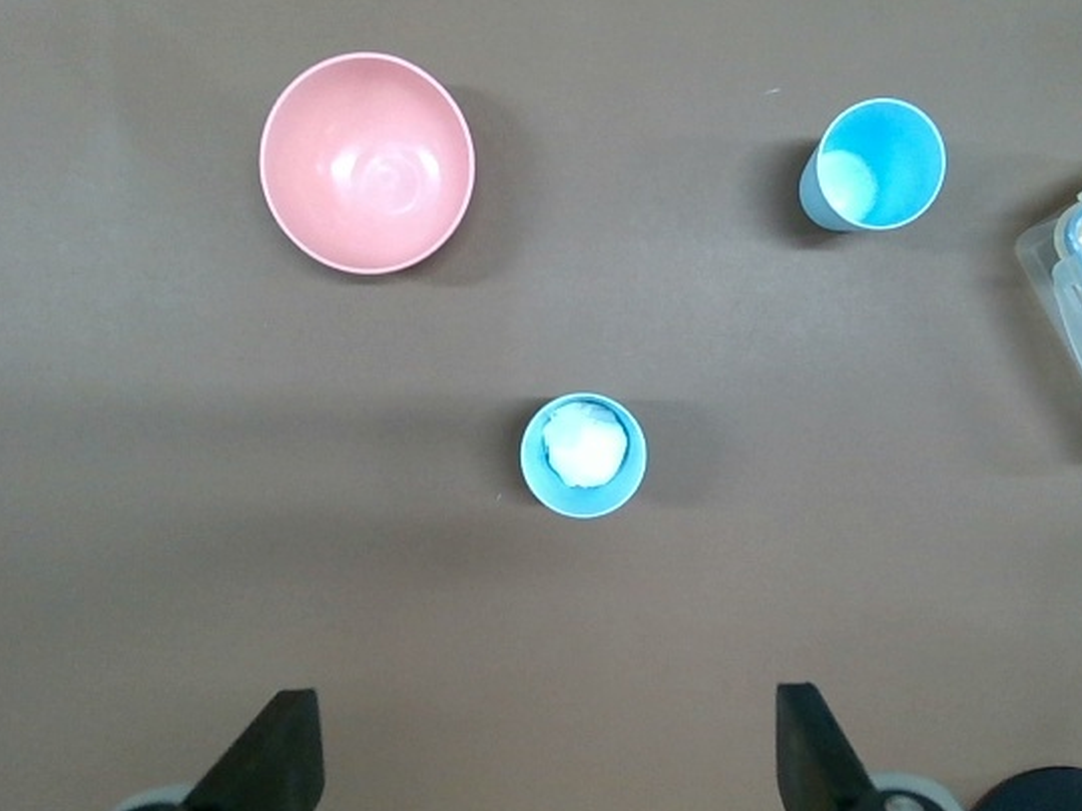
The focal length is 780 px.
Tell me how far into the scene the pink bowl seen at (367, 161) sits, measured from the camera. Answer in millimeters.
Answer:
512
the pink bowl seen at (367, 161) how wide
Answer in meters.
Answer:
0.131
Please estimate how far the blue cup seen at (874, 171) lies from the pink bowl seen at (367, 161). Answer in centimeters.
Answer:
33.8
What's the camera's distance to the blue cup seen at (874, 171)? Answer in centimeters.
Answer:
51.7
